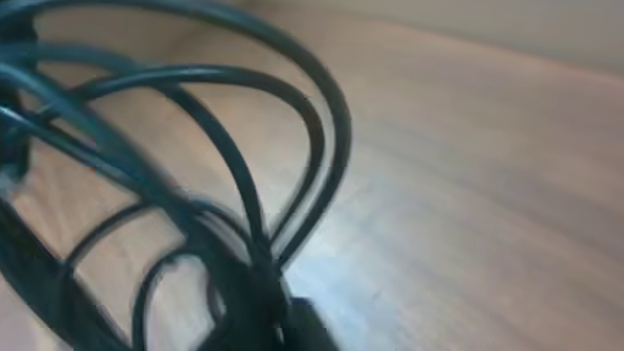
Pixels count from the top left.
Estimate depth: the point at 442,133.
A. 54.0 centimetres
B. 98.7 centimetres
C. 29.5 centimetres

A

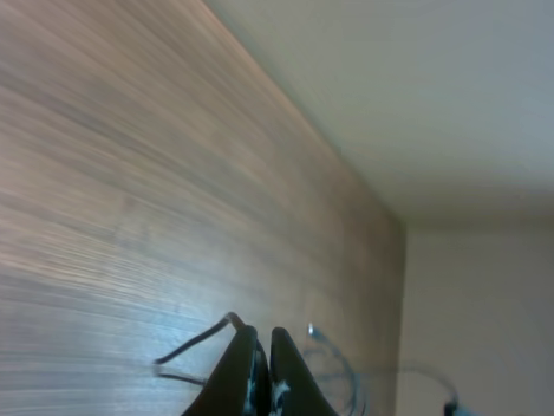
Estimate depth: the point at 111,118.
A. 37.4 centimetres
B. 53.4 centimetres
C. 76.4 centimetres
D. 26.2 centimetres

A

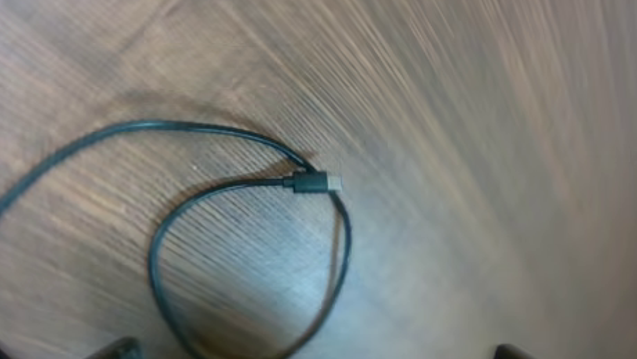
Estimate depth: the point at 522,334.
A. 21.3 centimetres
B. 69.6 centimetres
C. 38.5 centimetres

C

